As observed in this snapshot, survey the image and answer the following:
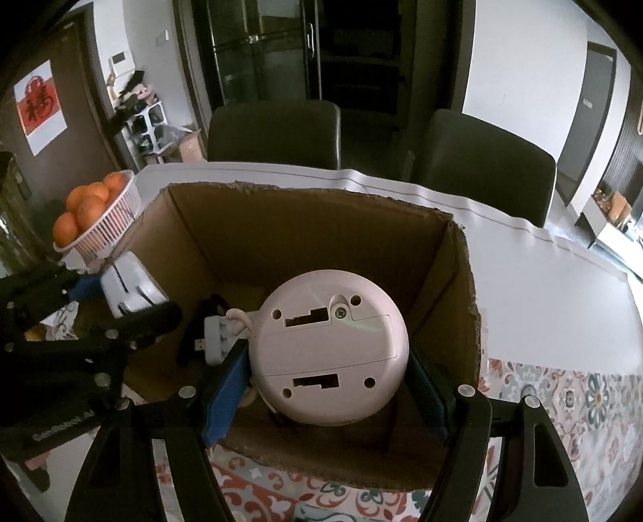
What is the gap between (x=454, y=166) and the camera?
0.496 metres

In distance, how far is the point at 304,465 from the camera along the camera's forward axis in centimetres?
6.9

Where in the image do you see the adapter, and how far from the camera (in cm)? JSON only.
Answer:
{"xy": [131, 285], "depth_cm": 10.4}

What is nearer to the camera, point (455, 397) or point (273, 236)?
point (455, 397)

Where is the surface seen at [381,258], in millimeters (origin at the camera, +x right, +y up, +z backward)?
(42, 13, -181)

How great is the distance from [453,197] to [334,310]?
15.73 inches

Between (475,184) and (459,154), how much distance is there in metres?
0.081

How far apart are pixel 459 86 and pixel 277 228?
1.139 m

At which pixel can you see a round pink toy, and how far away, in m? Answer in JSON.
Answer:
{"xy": [328, 347], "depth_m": 0.093}

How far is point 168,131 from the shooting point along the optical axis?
120.3 centimetres

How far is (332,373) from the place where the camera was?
9.0 centimetres

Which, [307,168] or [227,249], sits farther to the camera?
[307,168]

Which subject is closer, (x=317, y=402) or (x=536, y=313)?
(x=317, y=402)

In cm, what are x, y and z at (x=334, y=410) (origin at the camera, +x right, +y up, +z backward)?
(0.4, -5.2, -8.6)

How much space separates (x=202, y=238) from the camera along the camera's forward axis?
22.0cm

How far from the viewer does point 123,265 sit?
10.9 centimetres

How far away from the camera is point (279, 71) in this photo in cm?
99.9

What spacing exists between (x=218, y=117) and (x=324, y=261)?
0.559 metres

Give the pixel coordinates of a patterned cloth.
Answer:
(563,405)

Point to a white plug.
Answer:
(217, 335)

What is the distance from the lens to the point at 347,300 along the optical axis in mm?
98
